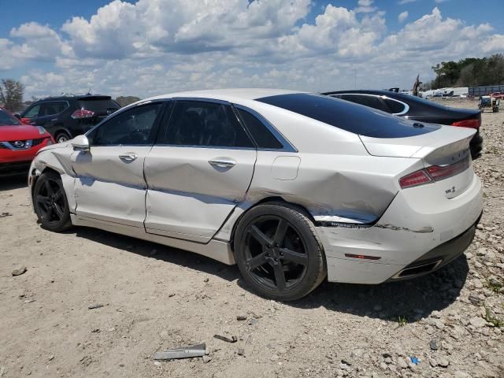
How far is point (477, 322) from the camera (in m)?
2.85
